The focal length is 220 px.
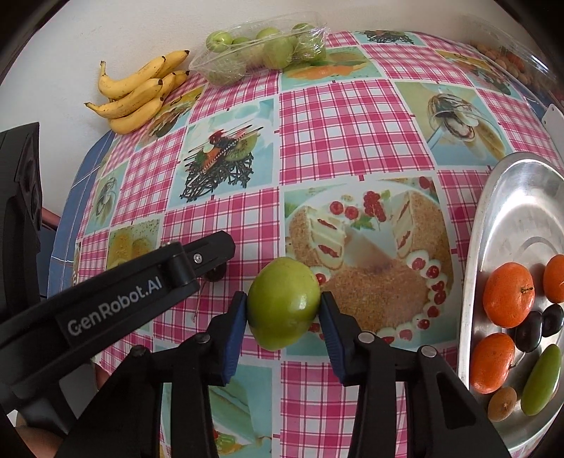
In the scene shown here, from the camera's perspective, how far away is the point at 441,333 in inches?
3.78

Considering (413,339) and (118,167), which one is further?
(118,167)

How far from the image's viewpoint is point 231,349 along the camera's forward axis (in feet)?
0.249

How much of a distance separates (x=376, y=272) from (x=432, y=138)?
12.3 centimetres

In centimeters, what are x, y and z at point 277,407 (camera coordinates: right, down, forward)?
(-0.2, 10.9, 11.2)

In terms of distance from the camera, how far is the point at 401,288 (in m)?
0.113

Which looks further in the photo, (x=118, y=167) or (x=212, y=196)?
(x=118, y=167)

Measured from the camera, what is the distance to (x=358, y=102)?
0.160 meters

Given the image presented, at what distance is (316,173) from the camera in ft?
0.499

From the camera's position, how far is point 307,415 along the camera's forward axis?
0.105 m

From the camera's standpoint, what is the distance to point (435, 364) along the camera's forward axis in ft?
0.176

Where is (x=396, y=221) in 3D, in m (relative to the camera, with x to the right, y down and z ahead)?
(0.074, -0.013, 0.125)

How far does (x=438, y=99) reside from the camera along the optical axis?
13.6 centimetres

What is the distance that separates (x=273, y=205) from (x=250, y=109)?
0.416 feet

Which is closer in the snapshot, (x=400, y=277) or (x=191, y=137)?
(x=400, y=277)

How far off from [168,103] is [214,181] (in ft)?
0.878

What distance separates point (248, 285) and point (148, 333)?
0.378 ft
